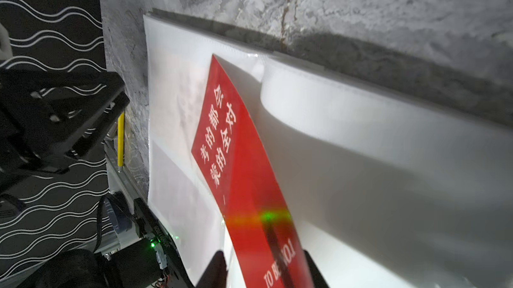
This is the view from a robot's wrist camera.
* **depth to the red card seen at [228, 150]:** 0.139 m
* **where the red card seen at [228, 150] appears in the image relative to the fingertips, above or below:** above
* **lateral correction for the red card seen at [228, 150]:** left
